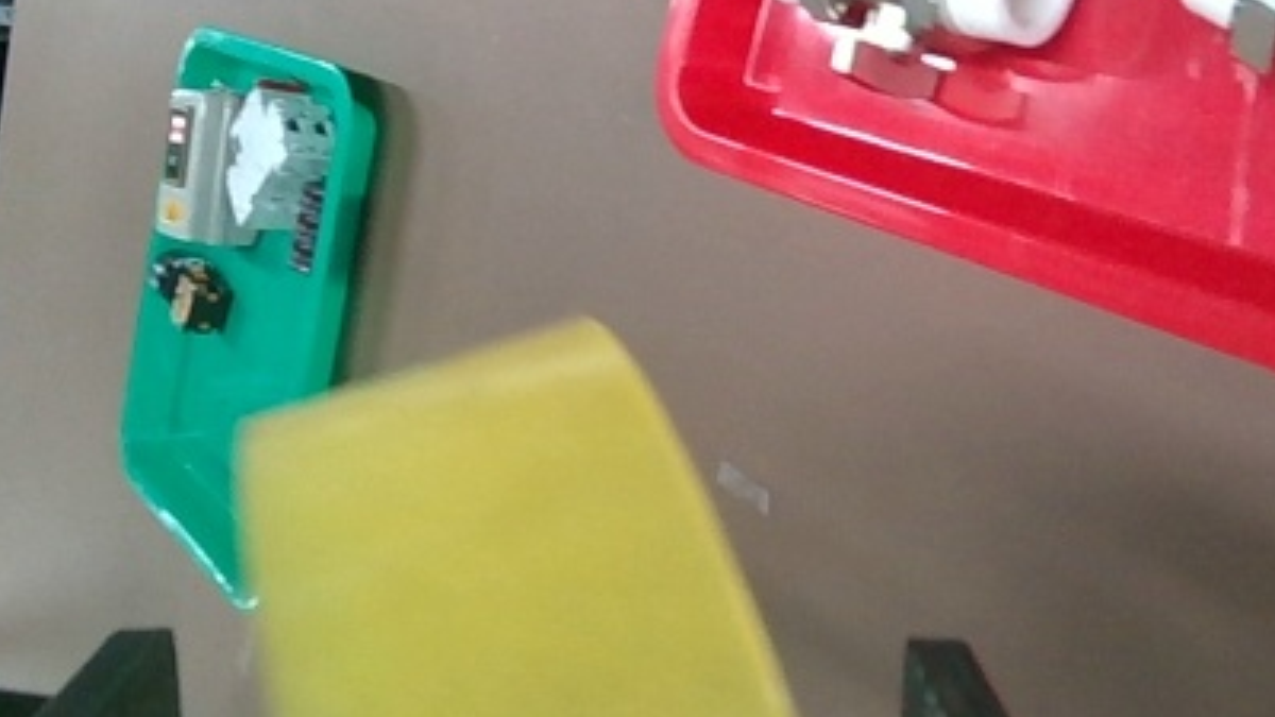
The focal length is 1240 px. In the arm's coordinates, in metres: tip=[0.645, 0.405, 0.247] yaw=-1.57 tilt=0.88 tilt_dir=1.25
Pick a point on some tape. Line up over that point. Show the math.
Tape: at (533, 693)
Going straight down, the gripper lands at: (554, 667)
Offset right in the picture ≈ 0.017 m
Offset up in the picture ≈ 0.003 m
Picture right, in the arm's axes = (cos(yaw), sin(yaw)) = (cos(-1.57), sin(-1.57)) = (0.001, -1.000)
Picture up, in the arm's axes = (-sin(yaw), cos(yaw)) = (1.000, 0.001)
Move = offset right · picture right + offset up · picture up = 0.017 · (0.001, -1.000) + 0.003 · (1.000, 0.001) = (0.003, -0.017) m
New position = tip + move = (0.645, 0.405) + (0.003, -0.017) = (0.648, 0.388) m
Length of the move = √(0.003² + (-0.017)²) = 0.017 m
Lined up already (within 0.02 m)? 0.017 < 0.02, so yes
